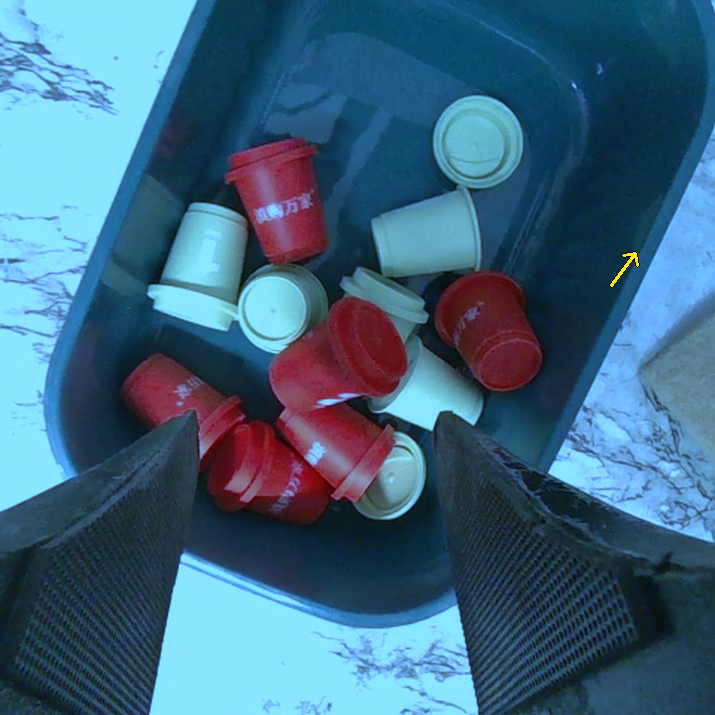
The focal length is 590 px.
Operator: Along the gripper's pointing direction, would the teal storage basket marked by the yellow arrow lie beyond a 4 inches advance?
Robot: no
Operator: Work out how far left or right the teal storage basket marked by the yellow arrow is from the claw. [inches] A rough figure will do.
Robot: right by 4 inches
